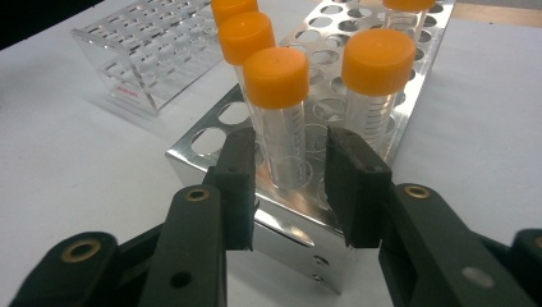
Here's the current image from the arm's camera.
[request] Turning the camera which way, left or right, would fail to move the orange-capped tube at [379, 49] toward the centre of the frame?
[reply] left
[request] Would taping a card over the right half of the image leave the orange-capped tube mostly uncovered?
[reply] no
